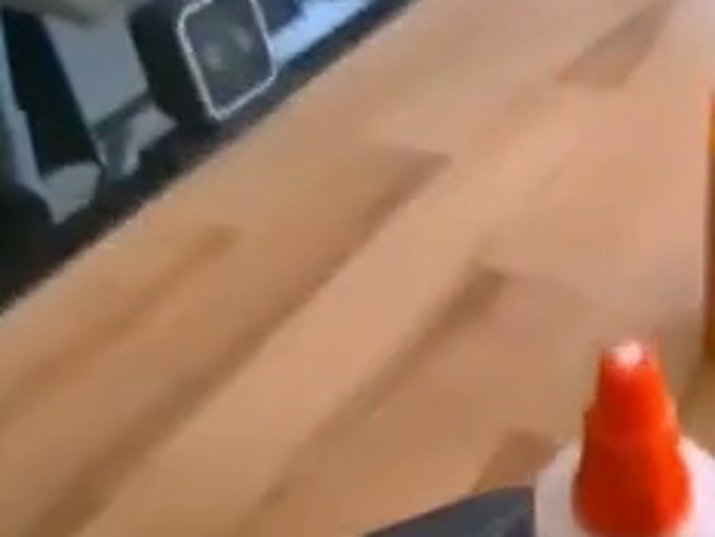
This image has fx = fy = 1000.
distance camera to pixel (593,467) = 4.8 inches
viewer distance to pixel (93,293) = 14.1 inches
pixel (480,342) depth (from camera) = 11.8 inches
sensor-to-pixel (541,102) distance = 16.2 inches
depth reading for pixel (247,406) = 11.8 inches
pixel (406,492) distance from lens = 10.2 inches
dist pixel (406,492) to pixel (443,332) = 2.5 inches
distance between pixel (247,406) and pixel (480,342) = 2.8 inches
